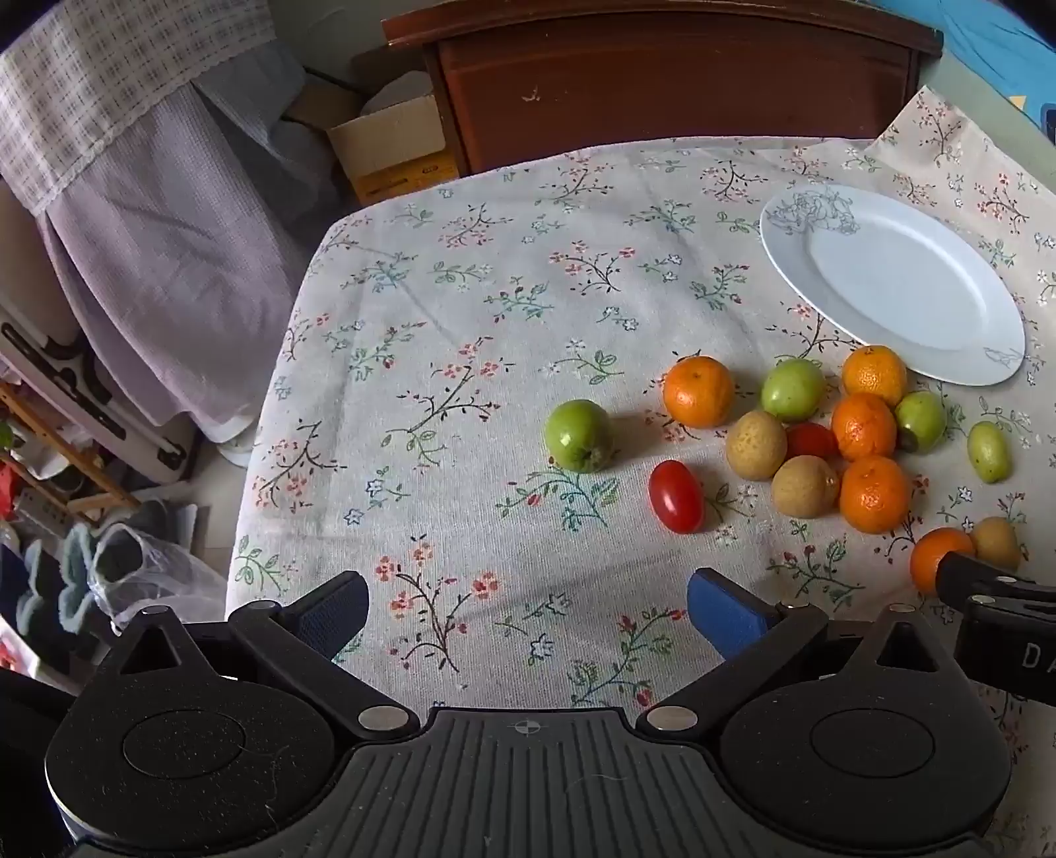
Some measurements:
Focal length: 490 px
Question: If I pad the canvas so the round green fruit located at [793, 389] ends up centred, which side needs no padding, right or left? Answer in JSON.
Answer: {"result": "left"}

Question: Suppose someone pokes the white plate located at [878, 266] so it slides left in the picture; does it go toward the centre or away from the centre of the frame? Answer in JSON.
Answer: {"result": "toward the centre"}

